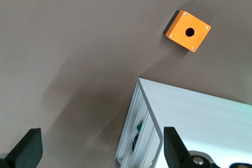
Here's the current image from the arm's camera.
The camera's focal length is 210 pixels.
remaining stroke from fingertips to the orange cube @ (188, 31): 0.34 m
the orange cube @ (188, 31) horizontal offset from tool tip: 0.19 m right
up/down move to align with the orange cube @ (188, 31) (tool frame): 0.08 m up
